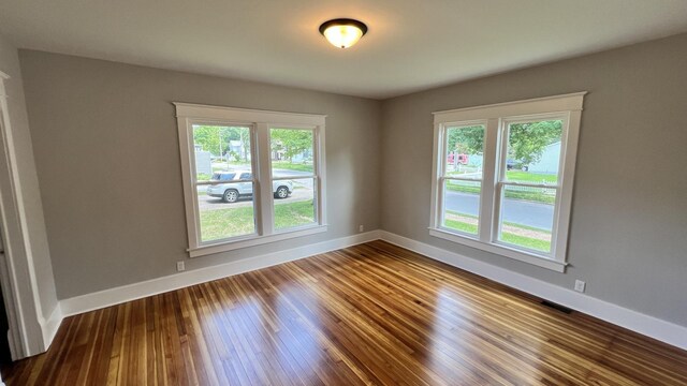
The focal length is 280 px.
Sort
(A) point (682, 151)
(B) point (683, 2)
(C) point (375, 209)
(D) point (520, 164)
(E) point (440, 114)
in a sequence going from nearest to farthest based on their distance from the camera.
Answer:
(B) point (683, 2)
(A) point (682, 151)
(D) point (520, 164)
(E) point (440, 114)
(C) point (375, 209)

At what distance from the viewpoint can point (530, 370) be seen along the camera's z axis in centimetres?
205

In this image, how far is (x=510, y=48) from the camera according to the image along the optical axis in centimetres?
251

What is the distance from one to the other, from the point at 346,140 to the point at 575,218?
3.15 metres

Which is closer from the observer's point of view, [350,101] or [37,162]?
[37,162]

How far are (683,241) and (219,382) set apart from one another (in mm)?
3808

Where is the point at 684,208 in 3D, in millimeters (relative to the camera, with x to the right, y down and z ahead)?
(2778, 127, 2264)

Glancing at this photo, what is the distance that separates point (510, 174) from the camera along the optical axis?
3389 mm

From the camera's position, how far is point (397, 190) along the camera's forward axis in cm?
485

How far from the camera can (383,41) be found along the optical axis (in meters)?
2.36

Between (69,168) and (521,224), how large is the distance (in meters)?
4.88

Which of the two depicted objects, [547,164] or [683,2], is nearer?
[683,2]

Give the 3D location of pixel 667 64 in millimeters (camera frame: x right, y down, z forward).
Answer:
(2636, -1045, 2262)

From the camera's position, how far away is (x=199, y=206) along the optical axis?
3438mm

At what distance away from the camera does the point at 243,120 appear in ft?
11.8

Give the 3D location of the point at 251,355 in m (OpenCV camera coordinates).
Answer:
(-0.74, 1.30, 2.22)

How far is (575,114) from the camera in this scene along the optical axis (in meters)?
2.75

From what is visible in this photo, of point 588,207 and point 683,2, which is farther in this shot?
point 588,207

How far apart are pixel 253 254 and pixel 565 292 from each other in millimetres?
3733

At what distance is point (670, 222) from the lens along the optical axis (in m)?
2.33

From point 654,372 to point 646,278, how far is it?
2.65ft

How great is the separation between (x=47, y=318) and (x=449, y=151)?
476 cm

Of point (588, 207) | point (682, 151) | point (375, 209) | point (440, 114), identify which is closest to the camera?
point (682, 151)
